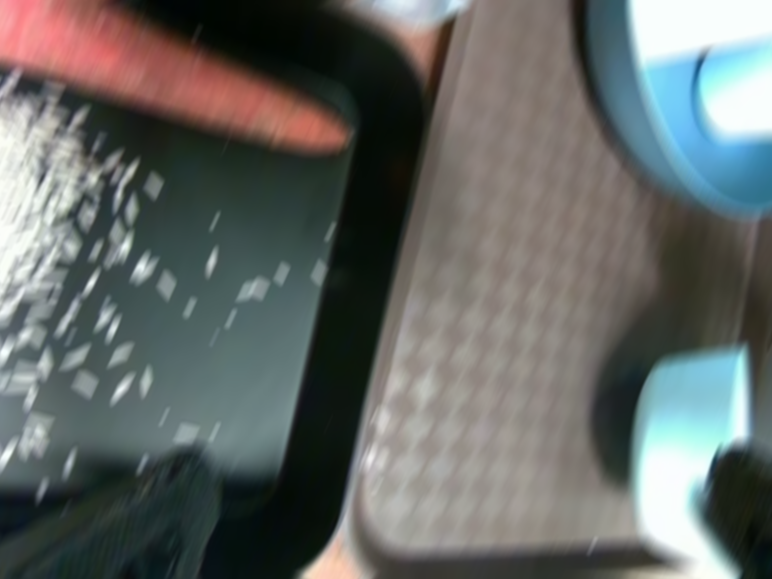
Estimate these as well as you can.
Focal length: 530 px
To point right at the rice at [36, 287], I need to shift 13 centimetres left and 0 centimetres up.
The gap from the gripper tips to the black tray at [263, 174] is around 14 centimetres.
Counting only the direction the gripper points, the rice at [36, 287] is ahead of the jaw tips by 7 centimetres.
